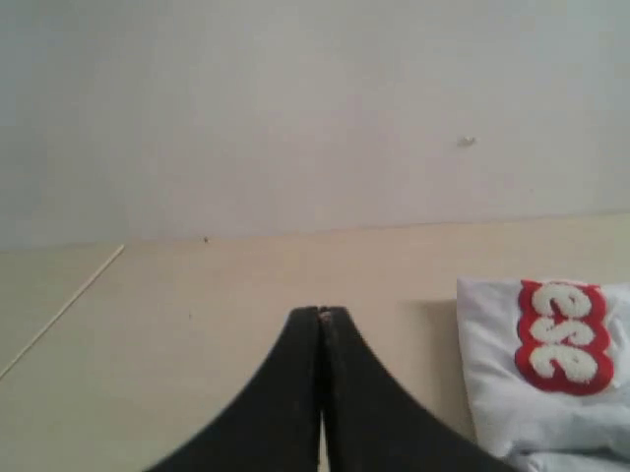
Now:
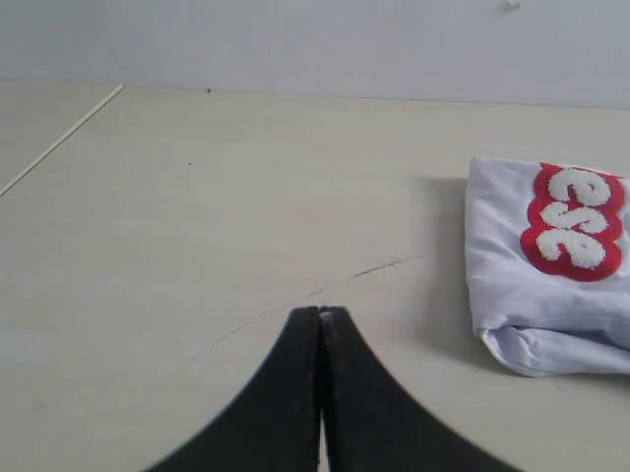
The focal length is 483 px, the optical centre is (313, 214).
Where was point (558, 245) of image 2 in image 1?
[551, 361]
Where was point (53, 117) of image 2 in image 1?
[60, 281]
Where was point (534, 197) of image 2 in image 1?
[520, 314]
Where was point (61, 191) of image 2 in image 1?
[67, 355]
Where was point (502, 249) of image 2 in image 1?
[498, 370]
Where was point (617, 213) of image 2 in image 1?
[602, 323]
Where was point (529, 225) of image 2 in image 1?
[520, 343]
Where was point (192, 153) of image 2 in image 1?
[192, 302]
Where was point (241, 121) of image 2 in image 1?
[238, 265]
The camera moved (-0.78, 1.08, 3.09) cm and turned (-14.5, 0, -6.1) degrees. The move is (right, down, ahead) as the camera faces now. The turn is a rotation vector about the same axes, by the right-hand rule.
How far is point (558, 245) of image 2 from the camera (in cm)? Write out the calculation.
Same point in image 1: (551, 361)
Lens distortion: small
Without the rotation = (551, 361) rotated by (14.5, 0, 6.1) degrees = (530, 258)
Disparity in x = 530 - 558 = -28 px
Pixels from centre = 530 - 313 = 217 px
Depth = (focal length · move right - pixels from centre · move ahead) / disparity = (483 · (-0.78) - 217 · 3.09) / (-28) = (-376.74 - 670.53) / (-28) = -1047.27 / (-28) = 37.4 cm
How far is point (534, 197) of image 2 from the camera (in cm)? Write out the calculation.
Same point in image 1: (520, 314)
Lens distortion: small
Without the rotation = (520, 314) rotated by (14.5, 0, 6.1) degrees = (510, 211)
Disparity in x = 510 - 534 = -24 px
Pixels from centre = 510 - 313 = 197 px
Depth = (focal length · move right - pixels from centre · move ahead) / disparity = (483 · (-0.78) - 197 · 3.09) / (-24) = (-376.74 - 608.73) / (-24) = -985.47 / (-24) = 41.1 cm
